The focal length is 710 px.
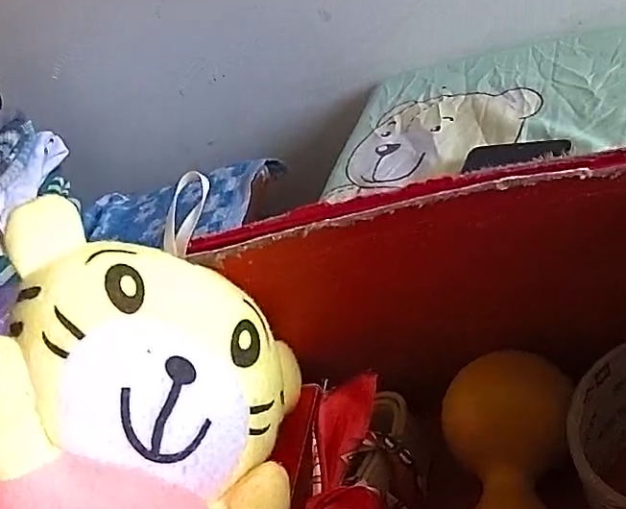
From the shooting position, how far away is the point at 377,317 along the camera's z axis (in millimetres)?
293

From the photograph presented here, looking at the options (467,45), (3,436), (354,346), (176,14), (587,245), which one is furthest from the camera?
(176,14)

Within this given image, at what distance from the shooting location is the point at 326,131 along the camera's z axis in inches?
28.94

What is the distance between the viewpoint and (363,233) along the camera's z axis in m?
0.267

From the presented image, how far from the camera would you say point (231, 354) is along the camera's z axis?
26.5 centimetres

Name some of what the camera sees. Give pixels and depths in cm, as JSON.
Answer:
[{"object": "gourd", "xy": [507, 460], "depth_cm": 25.7}]

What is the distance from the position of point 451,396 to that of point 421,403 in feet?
0.141

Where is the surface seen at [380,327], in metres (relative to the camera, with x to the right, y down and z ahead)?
(0.028, 0.031, 0.298)

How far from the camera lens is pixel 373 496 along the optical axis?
10.22 inches

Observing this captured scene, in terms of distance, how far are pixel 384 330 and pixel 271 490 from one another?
0.082m

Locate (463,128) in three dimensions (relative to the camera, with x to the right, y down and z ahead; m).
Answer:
(0.111, -0.098, 0.536)

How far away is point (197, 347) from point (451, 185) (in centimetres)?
10.7

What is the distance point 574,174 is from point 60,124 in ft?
2.421

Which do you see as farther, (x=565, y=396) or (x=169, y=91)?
(x=169, y=91)

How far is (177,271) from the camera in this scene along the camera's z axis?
10.63 inches

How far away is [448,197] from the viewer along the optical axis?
24.7 cm

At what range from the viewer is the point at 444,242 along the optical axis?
25.9cm

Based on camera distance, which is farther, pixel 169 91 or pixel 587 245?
pixel 169 91
